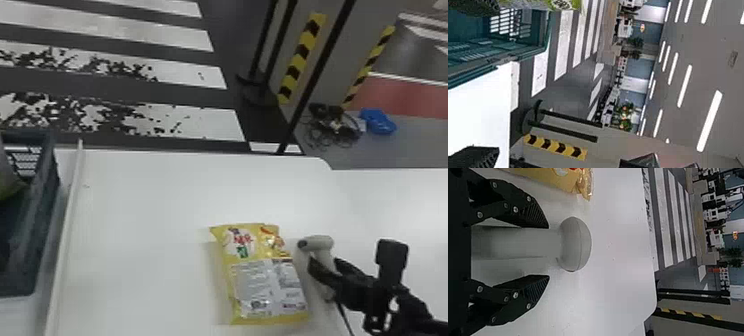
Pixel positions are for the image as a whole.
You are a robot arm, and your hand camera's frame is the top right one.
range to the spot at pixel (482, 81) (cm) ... 53
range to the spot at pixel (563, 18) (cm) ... 314
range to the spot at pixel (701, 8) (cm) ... 640
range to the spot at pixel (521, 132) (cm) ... 255
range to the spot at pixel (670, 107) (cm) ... 745
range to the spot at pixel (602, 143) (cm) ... 285
